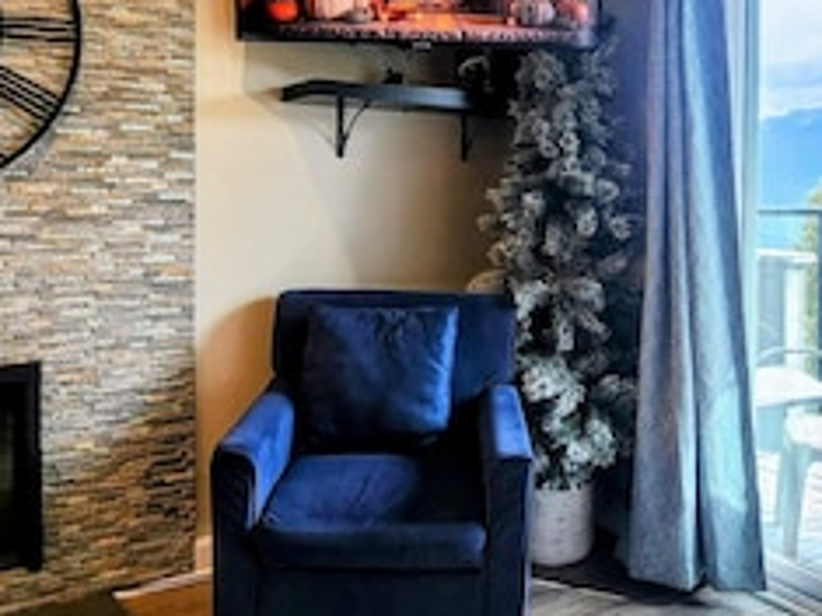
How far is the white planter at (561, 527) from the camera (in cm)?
285.0
